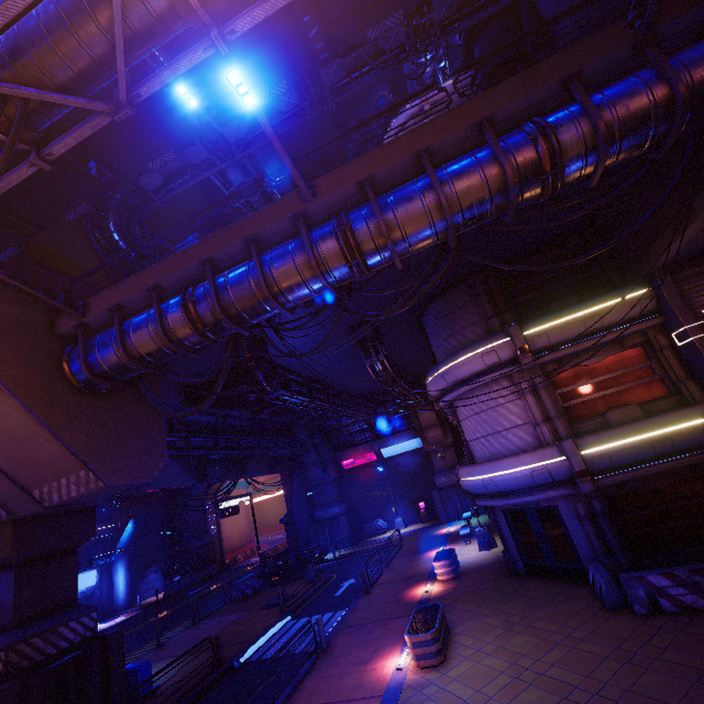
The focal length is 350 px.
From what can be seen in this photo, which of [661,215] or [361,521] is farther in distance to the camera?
[361,521]

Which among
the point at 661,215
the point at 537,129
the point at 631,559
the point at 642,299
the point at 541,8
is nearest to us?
the point at 537,129

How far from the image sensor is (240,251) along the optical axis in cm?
1028

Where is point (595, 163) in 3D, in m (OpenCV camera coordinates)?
(5.60, -4.34, 8.09)

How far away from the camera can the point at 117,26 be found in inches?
245

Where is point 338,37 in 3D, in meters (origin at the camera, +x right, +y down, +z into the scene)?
(-0.46, -10.55, 11.82)

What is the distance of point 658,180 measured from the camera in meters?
9.75

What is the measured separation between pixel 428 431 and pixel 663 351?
22.3 m

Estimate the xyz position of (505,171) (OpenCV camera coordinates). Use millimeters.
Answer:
(3462, -4082, 7941)

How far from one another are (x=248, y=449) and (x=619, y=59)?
2726 cm

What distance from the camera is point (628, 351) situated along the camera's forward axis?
13.6 metres

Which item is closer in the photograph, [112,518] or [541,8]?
[541,8]

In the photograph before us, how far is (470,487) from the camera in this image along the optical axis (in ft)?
49.9

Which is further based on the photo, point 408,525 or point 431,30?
point 408,525

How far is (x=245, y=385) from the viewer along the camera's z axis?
18.4 meters

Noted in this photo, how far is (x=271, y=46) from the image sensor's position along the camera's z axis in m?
11.6

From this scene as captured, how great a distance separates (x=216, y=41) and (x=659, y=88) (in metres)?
9.15

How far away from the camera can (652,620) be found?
930 cm

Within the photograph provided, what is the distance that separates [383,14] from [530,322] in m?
11.9

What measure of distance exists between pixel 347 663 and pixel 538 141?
1619cm

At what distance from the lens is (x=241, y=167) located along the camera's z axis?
21.0 m

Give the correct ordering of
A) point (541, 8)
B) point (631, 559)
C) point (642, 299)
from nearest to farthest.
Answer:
point (631, 559), point (642, 299), point (541, 8)

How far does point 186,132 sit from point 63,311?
788 cm
